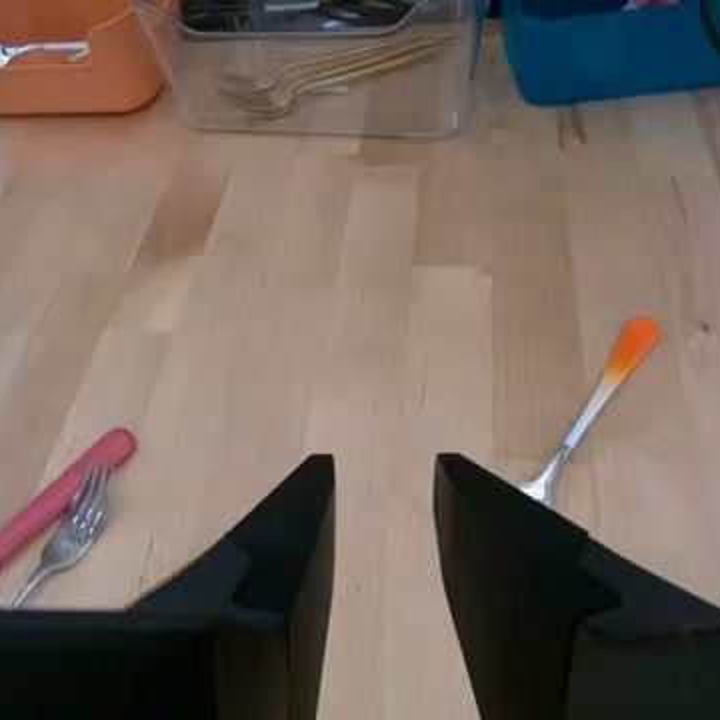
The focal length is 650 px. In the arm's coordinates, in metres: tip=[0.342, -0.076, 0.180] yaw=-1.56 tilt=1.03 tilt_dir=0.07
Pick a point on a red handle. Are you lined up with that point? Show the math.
Red handle: pixel (113, 449)
Spot straight below the gripper: (401, 713)
Gap right in the image ~ -0.143 m
Gap up in the image ~ 0.129 m
Image right, in the arm's axes = (cos(yaw), sin(yaw)) = (cos(-1.56), sin(-1.56)) = (0.011, -1.000)
Image up, in the arm's axes = (-sin(yaw), cos(yaw)) = (1.000, 0.011)
Move = gap right * image right + gap up * image up = -0.143 * (0.011, -1.000) + 0.129 * (1.000, 0.011) = (0.127, 0.144) m
Goal = tip + move = (0.342, -0.076) + (0.127, 0.144) = (0.469, 0.068) m
Length of the move = sqrt(0.127**2 + 0.144**2) = 0.192 m
Lined up (within 0.02 m)? 0.192 >= 0.02, so no
